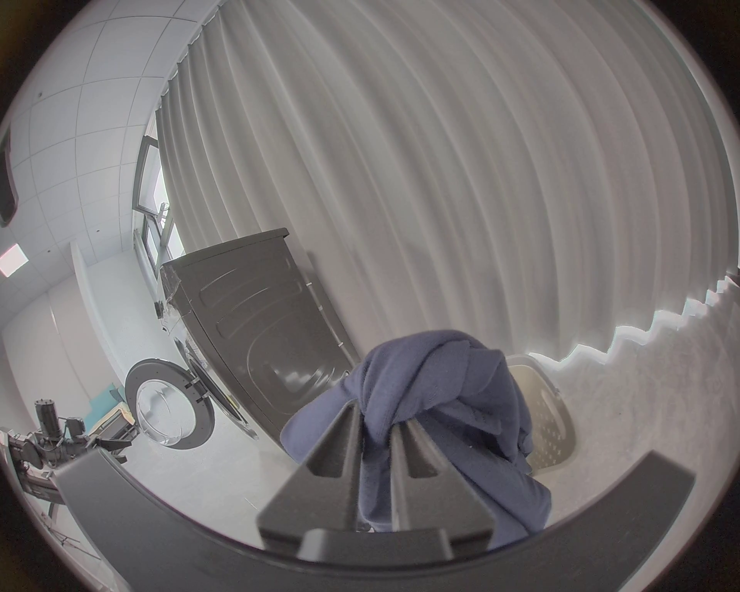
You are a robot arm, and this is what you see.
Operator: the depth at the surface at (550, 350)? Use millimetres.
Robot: 587
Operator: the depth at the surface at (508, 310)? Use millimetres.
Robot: 563
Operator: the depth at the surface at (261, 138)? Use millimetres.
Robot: 640
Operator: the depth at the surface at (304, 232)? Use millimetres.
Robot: 758
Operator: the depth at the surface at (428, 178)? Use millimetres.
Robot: 546
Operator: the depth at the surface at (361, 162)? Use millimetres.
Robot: 642
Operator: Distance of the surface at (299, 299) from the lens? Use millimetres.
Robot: 618
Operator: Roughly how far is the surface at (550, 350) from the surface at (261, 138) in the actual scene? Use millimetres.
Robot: 1441
